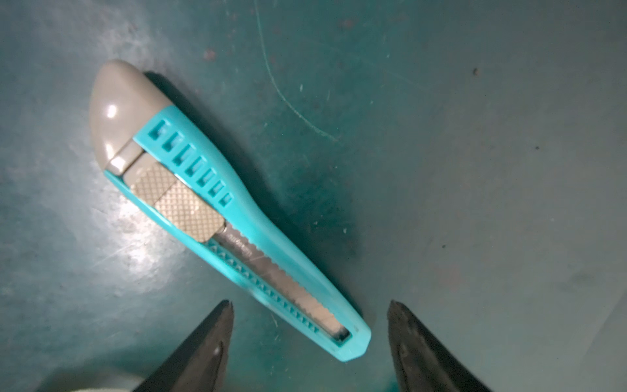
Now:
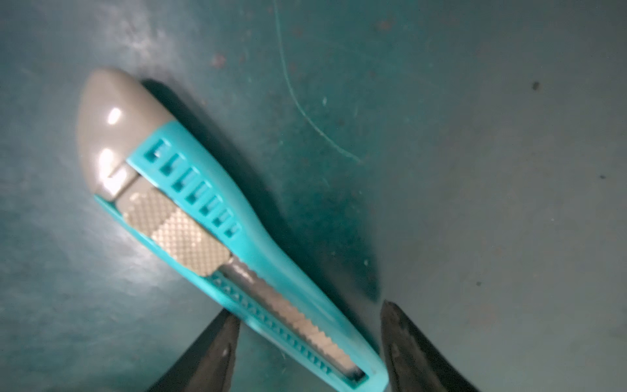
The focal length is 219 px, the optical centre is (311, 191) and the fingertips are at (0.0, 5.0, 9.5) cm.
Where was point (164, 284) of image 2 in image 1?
[164, 259]
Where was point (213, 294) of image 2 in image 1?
[210, 259]
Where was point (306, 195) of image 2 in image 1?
[289, 171]
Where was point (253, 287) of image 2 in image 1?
[246, 253]
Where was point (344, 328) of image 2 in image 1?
[328, 290]
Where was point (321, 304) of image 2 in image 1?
[306, 268]
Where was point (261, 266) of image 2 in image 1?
[251, 233]
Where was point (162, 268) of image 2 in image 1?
[162, 243]
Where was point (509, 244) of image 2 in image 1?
[466, 210]
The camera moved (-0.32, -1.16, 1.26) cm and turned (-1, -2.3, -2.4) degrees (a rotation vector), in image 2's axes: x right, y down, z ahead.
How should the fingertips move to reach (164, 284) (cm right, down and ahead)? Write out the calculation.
Same point in image 1: (164, 259)
Lens distortion: small
Corrected for the turn = (164, 259) rotated by (1, 2.3, 2.4) degrees = (175, 247)
Disparity in y = 247 - 284 = -37 px
Pixels from centre = 247 - 191 = 56 px
Depth = (focal length * move down - pixels from centre * move ahead) / disparity = (219 * (-1.16) - 56 * 1.26) / (-37) = (-254.04 - 70.56) / (-37) = -324.6 / (-37) = 8.8 cm
Right of the camera ≈ -5.9 cm
Down from the camera ≈ 3.5 cm
Offset = (right, down, depth) - fingertips = (-5.9, 3.5, 8.8) - (0.0, 5.0, 9.5) = (-5.9, -1.5, -0.7) cm
Between the fingers? no
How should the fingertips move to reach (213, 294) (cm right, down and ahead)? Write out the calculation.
Same point in image 1: (210, 259)
Lens distortion: small
Corrected for the turn = (210, 259) rotated by (1, 2.3, 2.4) degrees = (218, 250)
Disparity in y = 250 - 294 = -44 px
Pixels from centre = 250 - 191 = 59 px
Depth = (focal length * move down - pixels from centre * move ahead) / disparity = (219 * (-1.16) - 59 * 1.26) / (-44) = (-254.04 - 74.34) / (-44) = -328.38 / (-44) = 7.5 cm
Right of the camera ≈ -3.3 cm
Down from the camera ≈ 3.3 cm
Offset = (right, down, depth) - fingertips = (-3.3, 3.3, 7.5) - (0.0, 5.0, 9.5) = (-3.3, -1.7, -2.0) cm
Between the fingers? no
